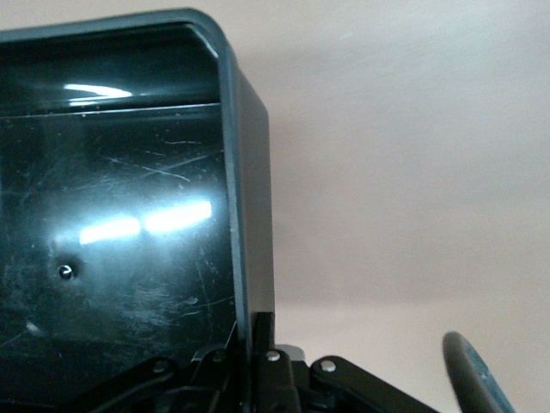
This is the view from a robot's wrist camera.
The surface at 93,305 and the surface at 293,14: which of them is farther from the lens?
Answer: the surface at 293,14
Camera-to-surface at 165,57 range?
Answer: 138 millimeters
Can you estimate how far the surface at 448,31 is from the box at pixel 246,198?
Answer: 264 millimeters
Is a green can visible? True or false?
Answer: false
